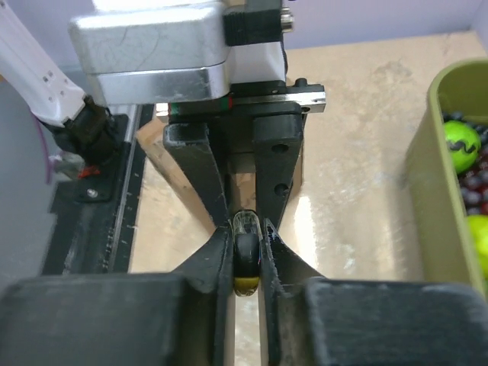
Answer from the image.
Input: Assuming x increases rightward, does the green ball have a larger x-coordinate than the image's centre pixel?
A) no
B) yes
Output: B) yes
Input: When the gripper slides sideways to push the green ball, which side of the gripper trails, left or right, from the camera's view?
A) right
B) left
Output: B) left
